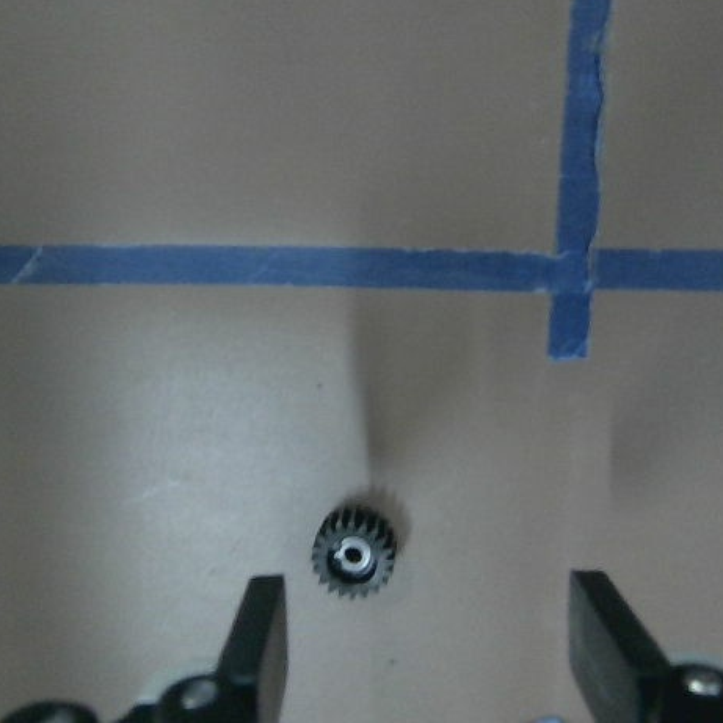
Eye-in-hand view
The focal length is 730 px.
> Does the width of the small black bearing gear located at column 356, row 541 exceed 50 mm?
no
